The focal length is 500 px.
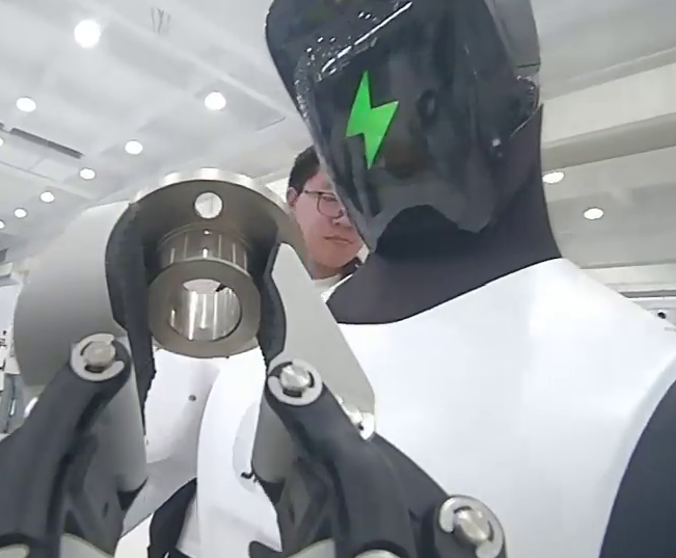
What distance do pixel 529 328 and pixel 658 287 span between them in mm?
8307

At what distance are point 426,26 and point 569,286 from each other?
6.99 inches

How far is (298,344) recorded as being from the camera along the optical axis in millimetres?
105

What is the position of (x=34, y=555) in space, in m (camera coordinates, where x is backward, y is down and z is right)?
(-0.055, 0.035, -0.037)

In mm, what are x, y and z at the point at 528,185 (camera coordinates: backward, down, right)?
(-380, -64, 126)

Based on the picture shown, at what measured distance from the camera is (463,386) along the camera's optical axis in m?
0.275

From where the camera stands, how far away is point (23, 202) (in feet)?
24.382

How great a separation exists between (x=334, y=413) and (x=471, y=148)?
0.965 ft

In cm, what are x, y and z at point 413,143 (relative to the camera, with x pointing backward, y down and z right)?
(-35.3, -9.0, 4.9)

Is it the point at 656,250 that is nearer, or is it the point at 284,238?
the point at 284,238

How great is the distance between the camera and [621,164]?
20.734 feet

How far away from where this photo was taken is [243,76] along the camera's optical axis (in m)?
6.095

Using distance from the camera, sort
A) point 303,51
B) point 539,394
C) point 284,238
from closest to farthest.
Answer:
point 284,238
point 539,394
point 303,51

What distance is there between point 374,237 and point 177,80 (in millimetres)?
6583

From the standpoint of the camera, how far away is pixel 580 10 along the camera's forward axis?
5.235 m

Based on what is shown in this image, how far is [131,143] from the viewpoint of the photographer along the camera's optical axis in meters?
7.222

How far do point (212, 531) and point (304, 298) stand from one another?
0.251 metres

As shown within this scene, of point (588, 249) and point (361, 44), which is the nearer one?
point (361, 44)

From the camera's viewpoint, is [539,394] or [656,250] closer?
[539,394]

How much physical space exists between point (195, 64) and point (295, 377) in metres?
6.571

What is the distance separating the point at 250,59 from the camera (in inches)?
232.24

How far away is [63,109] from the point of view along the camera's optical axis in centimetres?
637.9

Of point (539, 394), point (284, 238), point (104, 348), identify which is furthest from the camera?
point (539, 394)
